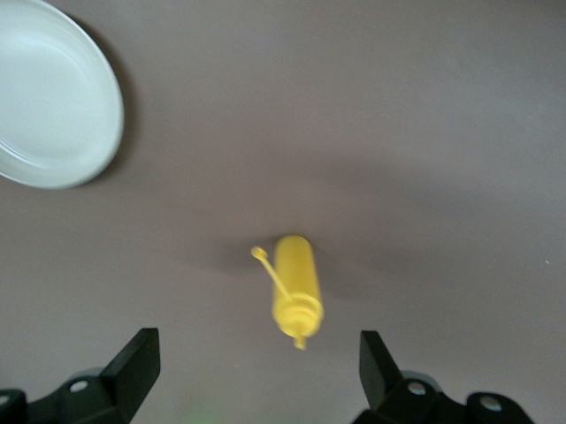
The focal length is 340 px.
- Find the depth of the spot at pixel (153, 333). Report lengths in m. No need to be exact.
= 0.15
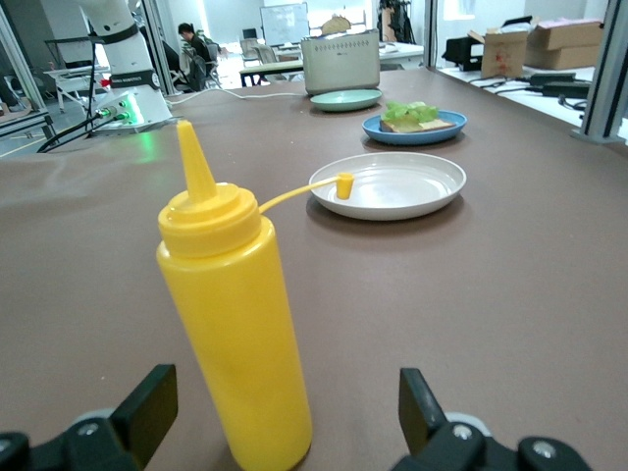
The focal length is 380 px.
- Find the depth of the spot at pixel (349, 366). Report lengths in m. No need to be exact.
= 0.26
